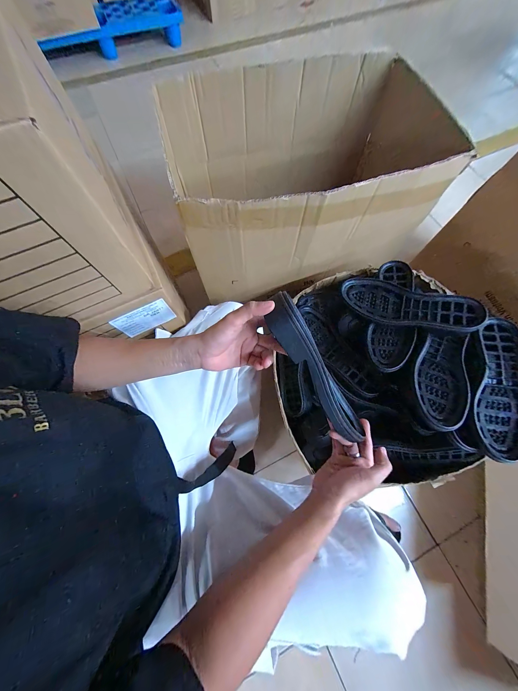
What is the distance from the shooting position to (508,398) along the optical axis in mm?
395

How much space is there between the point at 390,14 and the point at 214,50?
1.037 metres

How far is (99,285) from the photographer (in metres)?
0.332

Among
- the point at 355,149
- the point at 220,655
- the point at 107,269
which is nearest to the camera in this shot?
the point at 220,655

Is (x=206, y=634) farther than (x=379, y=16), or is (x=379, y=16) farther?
(x=379, y=16)

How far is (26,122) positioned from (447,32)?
94.95 inches

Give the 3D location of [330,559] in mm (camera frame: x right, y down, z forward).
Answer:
(90, 270, 290)

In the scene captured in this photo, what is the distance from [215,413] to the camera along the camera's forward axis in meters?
0.473

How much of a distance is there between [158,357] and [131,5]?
8.338ft

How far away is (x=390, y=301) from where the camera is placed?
1.558 ft

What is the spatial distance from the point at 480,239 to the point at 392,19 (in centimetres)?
177.6

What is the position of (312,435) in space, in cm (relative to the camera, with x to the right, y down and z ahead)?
(13.1, 22.1, 56.6)

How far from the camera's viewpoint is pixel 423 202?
48.9cm

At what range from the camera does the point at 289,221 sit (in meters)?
0.443

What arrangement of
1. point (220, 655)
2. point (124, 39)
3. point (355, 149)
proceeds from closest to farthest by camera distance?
1. point (220, 655)
2. point (355, 149)
3. point (124, 39)

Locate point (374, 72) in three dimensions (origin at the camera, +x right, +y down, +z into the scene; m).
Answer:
(0.273, -0.648, 0.544)

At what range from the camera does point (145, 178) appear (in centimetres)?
131.9

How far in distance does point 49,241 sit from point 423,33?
2386 millimetres

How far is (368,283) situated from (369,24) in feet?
6.361

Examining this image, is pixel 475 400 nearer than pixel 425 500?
Yes

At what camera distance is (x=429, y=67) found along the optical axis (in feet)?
4.491

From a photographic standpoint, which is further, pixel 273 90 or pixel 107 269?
pixel 273 90

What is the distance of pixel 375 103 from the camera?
60.2 centimetres
